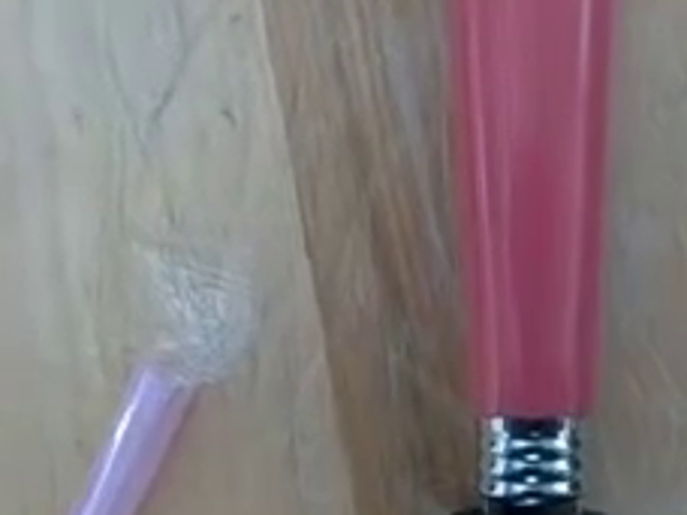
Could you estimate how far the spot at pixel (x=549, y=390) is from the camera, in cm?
It's about 7.9 cm away.
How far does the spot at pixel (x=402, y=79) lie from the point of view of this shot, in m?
Depth: 0.080 m.
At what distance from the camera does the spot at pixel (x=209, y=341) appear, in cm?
8.3 cm, roughly.
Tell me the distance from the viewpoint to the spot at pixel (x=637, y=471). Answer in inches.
Somewhere near 3.2 in.
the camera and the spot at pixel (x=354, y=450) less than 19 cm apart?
Yes
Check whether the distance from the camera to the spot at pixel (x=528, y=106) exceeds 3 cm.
Yes
